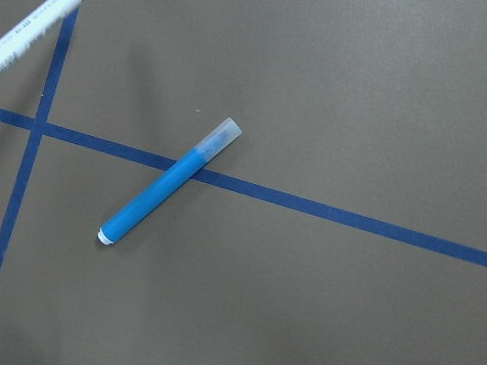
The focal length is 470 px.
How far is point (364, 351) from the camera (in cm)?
33.5
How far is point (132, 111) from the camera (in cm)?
36.7
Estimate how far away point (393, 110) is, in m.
0.346
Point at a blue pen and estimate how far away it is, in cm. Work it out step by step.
Pixel: (166, 184)
Edge pixels: (99, 241), (237, 123)
Apparent size = √((237 − 99)² + (241 − 123)²) = 182 px
Physical size ≈ 13.4 cm
Distance from the camera = focal length × physical size ÷ apparent size = 470 × 13.4 ÷ 182 = 34.6 cm
